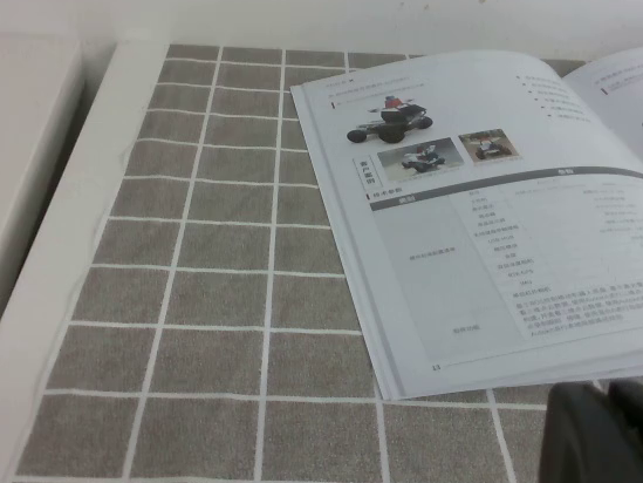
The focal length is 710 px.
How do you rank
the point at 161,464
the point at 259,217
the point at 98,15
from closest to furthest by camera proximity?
the point at 161,464, the point at 259,217, the point at 98,15

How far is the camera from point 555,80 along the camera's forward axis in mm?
535

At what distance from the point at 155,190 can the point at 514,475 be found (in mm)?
250

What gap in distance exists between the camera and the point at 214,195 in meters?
0.412

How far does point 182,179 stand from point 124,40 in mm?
204

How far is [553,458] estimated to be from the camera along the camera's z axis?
0.350 feet

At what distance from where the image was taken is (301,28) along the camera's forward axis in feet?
1.865

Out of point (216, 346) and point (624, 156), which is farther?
point (624, 156)

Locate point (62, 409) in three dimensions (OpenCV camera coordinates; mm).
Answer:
(-106, 69, 291)

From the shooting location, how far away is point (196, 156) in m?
0.444

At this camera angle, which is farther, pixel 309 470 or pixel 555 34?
pixel 555 34

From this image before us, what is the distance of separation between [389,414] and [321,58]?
351mm

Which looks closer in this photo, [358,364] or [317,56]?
[358,364]

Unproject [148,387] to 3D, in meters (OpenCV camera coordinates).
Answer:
(-0.074, 0.062, 0.302)

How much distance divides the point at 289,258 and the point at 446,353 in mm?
98

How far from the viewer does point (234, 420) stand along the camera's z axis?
0.954 ft

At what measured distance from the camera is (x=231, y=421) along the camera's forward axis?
290 millimetres

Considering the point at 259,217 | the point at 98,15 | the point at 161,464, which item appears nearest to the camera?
the point at 161,464

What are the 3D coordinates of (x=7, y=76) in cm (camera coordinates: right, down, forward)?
(-22.5, -11.8, 51.5)

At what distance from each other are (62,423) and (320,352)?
112 millimetres

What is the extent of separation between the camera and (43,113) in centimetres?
48.0

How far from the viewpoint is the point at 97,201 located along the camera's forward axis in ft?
1.316

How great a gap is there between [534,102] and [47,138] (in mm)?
330
